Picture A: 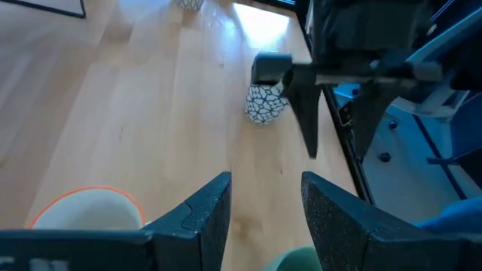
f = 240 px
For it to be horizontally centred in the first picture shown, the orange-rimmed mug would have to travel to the right.
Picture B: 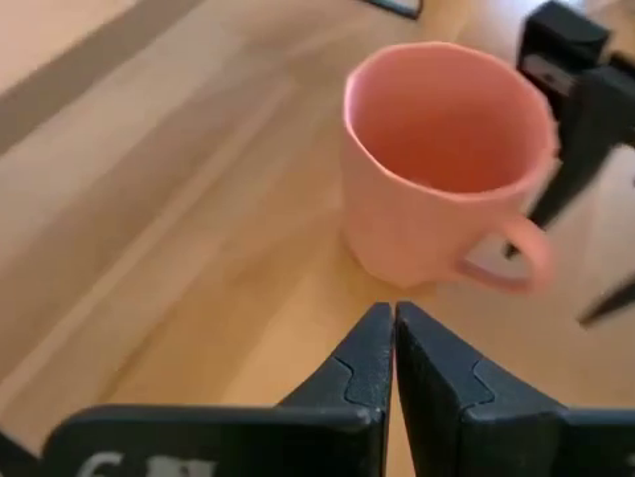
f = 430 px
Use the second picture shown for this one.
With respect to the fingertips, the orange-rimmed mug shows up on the right side of the frame.
